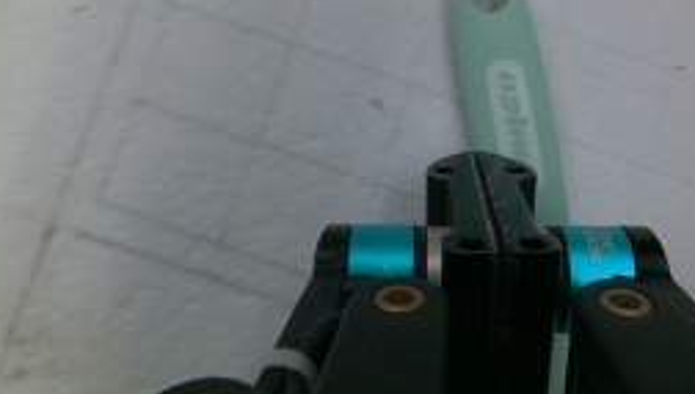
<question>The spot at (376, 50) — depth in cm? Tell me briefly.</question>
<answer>That's 11.1 centimeters.</answer>
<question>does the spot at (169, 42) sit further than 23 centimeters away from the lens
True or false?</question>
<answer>false</answer>
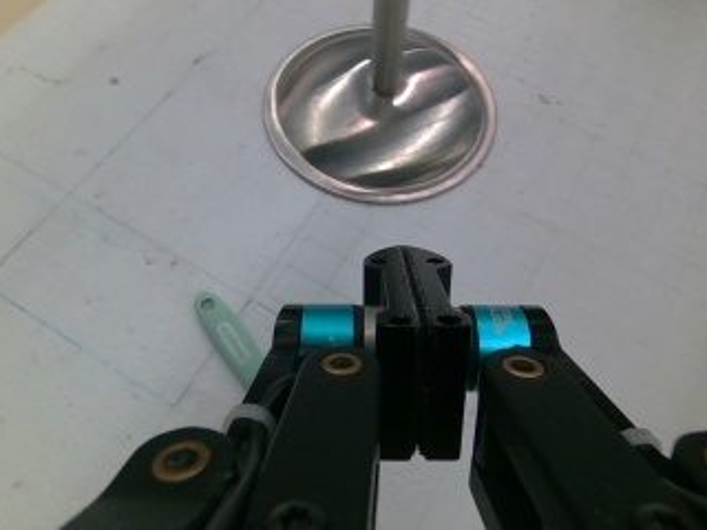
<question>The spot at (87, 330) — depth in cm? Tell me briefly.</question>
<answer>That's 23.8 centimeters.</answer>
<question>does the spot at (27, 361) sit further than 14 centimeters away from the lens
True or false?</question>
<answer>true</answer>
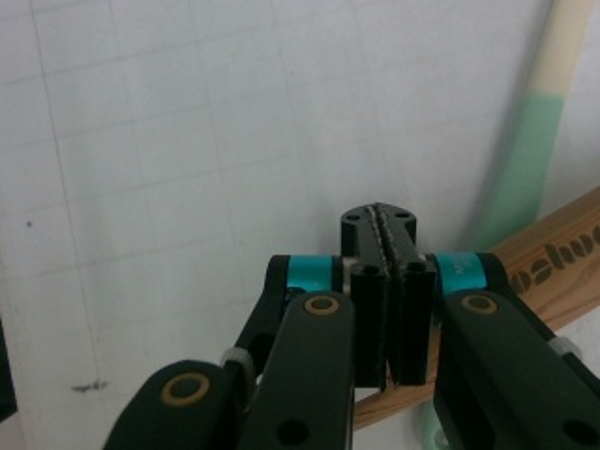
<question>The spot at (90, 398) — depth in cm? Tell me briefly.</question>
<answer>That's 12.2 centimeters.</answer>
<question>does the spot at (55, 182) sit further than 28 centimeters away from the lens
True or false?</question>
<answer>false</answer>
